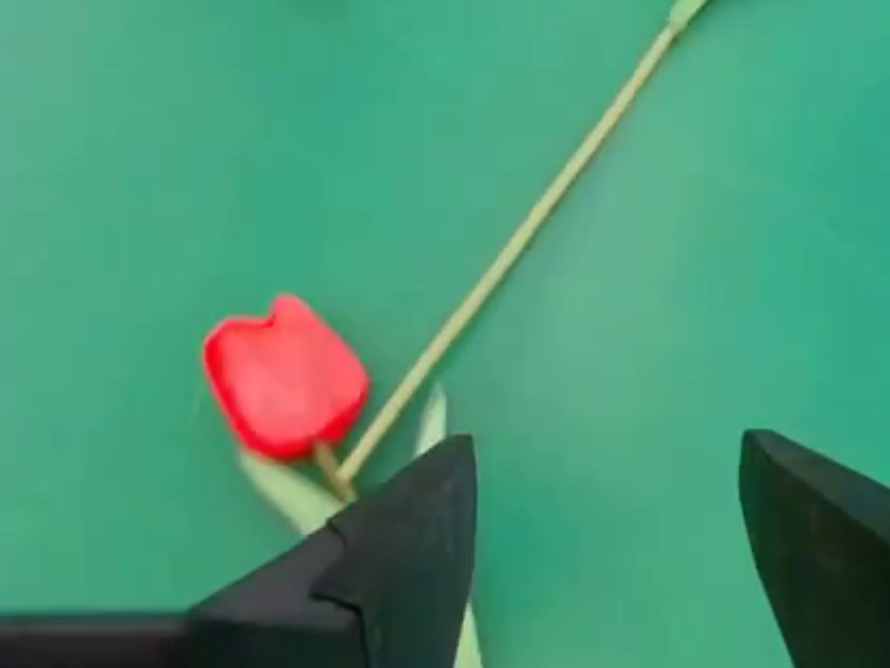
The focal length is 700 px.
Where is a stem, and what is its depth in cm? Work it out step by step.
Position in the image: (516, 246)
Endpoints: (341, 478), (676, 28)
Size in pixels = √((676 − 341)² + (478 − 28)²) = 561 px
True size ≈ 19.5 cm
Distance = focal length × true size ÷ size in pixels = 700 × 19.5 ÷ 561 = 24.3 cm
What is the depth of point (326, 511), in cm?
19.4
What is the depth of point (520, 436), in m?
0.220
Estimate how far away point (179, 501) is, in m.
0.207
